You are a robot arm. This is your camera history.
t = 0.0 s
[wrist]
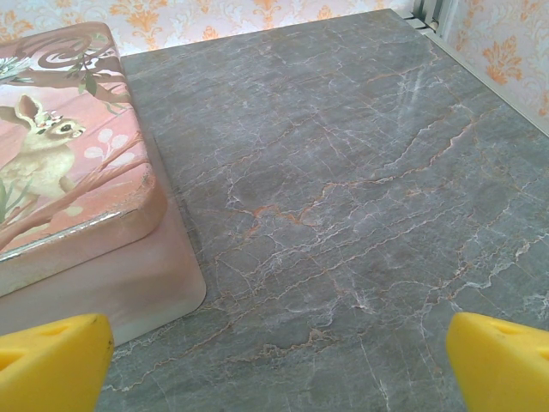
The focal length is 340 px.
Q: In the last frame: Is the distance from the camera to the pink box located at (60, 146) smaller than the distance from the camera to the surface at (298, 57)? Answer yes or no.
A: yes
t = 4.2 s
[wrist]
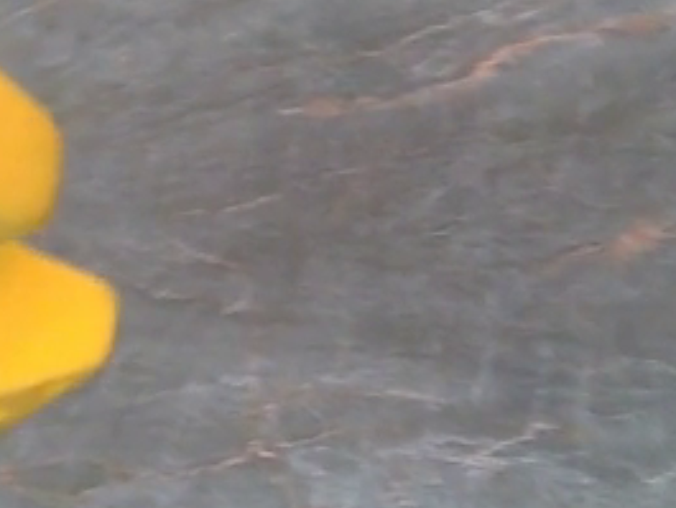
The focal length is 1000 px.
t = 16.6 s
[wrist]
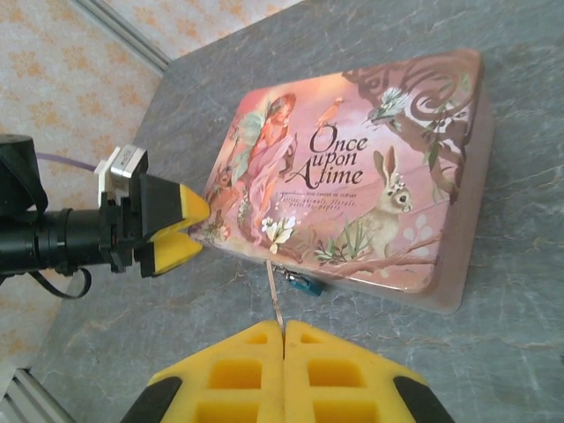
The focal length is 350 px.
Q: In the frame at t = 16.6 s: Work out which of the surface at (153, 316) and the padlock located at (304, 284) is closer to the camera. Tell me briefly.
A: It looks like the padlock located at (304, 284) is nearer.
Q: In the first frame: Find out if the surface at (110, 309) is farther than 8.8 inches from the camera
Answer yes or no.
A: no
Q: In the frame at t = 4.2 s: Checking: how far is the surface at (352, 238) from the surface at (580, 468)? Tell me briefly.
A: 5.4 inches
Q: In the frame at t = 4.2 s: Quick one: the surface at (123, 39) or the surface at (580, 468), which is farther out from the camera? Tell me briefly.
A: The surface at (123, 39) sits farther back.
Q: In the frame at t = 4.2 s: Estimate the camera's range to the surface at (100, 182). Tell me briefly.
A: 19.5 inches or so.
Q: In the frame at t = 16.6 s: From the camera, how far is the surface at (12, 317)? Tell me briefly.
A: It's 25.3 inches away.
